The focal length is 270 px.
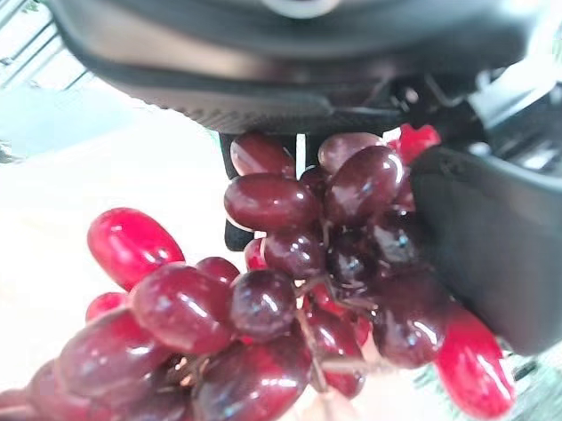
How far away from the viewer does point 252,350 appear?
0.066m

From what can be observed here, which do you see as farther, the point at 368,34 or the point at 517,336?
the point at 517,336

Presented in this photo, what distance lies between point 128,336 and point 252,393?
0.106ft

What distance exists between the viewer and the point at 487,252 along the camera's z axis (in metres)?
0.072

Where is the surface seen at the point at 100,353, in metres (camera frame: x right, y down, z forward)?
(-0.041, 0.032, 0.062)

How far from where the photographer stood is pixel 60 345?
0.199m

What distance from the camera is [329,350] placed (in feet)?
0.308

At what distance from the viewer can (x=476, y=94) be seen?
0.051m

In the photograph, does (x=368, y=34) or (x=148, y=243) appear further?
(x=148, y=243)

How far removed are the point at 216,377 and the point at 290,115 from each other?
0.067 m

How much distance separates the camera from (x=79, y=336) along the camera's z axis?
0.215ft

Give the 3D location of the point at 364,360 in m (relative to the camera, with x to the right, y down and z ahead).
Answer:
(0.032, 0.057, 0.099)

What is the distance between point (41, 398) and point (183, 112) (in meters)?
0.076

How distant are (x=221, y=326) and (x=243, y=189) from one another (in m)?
0.036

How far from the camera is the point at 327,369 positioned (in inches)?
3.72

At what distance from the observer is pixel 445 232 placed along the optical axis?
6.8 centimetres
